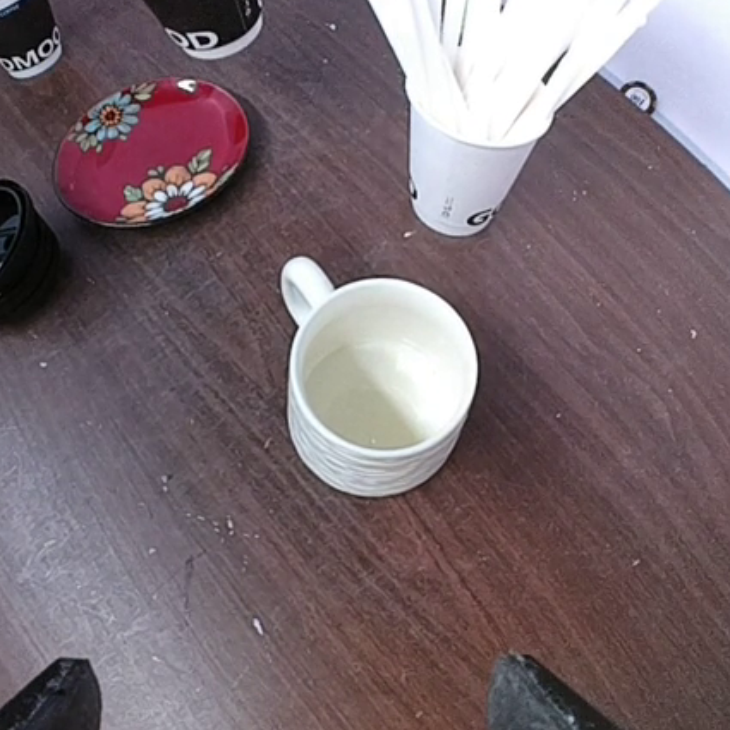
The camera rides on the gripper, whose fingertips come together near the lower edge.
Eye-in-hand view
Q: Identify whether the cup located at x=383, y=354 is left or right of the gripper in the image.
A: Right
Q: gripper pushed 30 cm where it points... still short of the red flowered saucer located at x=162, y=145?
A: Yes
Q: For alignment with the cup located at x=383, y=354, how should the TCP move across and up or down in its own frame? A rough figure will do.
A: Right by 2 in, down by 1 in
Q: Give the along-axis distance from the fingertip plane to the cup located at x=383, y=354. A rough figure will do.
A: 10 in
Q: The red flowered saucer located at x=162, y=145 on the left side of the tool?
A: Yes
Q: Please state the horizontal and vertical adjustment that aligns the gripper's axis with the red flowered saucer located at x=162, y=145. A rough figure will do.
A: Left by 4 in, up by 4 in
